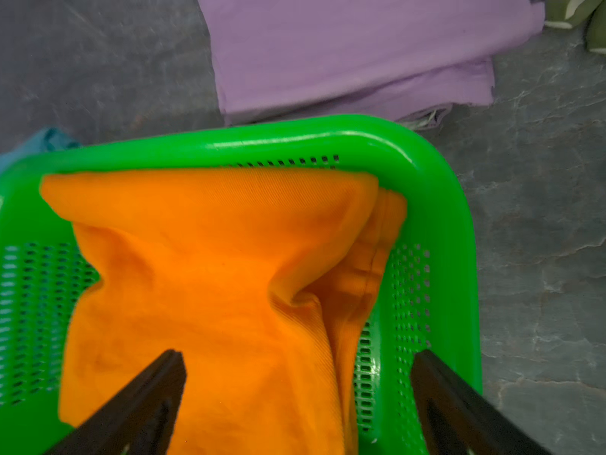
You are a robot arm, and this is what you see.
**depth of the spot at pixel column 463, row 101
[A] 9 cm [B] 18 cm**
B

**I need the actual distance from the spot at pixel column 445, row 385 to the spot at pixel column 77, row 293, not the on-screen one.
[A] 33 cm [B] 21 cm**
A

**How far away from the viewer does the spot at pixel column 322, row 297 sit?
[A] 17 cm [B] 31 cm [C] 5 cm [D] 9 cm**
A

